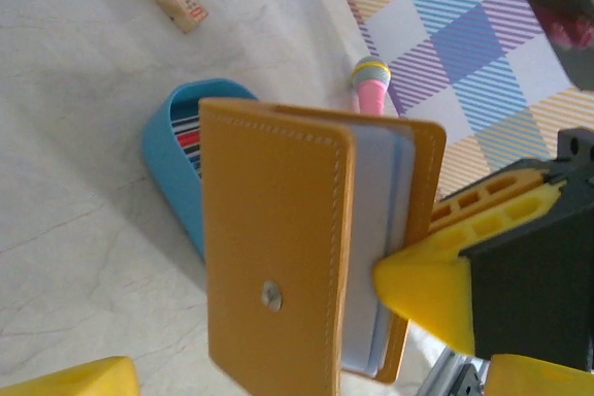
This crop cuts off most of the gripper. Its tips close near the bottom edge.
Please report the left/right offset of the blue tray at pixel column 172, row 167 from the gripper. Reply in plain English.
Just about 86 mm to the left.
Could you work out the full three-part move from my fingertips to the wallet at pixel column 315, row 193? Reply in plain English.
1 mm to the right, 33 mm up and 32 mm forward.
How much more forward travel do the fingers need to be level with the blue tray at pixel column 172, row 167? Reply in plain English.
178 mm from the fingertips.
